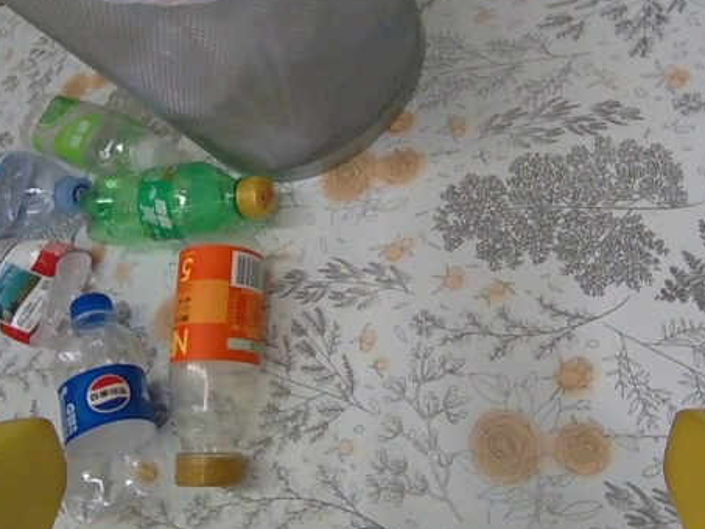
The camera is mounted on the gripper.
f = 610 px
For moving the green bottle at [178, 201] to the Pepsi bottle at [98, 367], state the direction in the image: up or down.

down

Seen in this image, does the Pepsi bottle at [98, 367] lie right or left of the gripper?

left

is the green bottle at [178, 201] right of my fingertips? Reply YES or NO.

NO.

